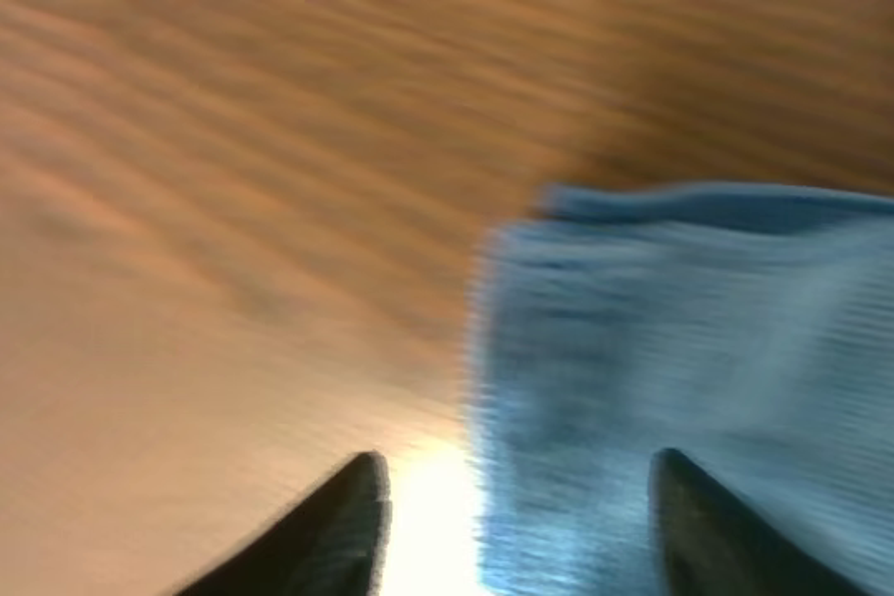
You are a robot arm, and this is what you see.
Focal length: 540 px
Query: what correction lines the end effector up with the blue cloth near column 787, row 330? horizontal and vertical
Result: 0.068 meters right, 0.008 meters up
